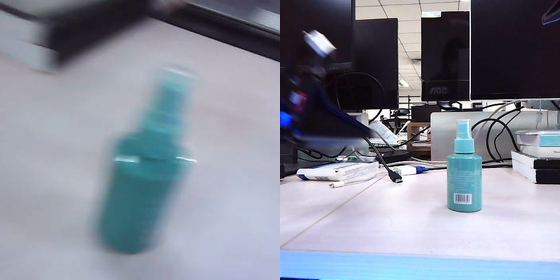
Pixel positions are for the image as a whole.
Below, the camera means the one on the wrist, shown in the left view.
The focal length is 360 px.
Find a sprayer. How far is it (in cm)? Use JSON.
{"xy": [145, 183], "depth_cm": 20.1}
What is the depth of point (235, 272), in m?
0.248
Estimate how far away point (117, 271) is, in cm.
23.3
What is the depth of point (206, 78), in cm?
47.1
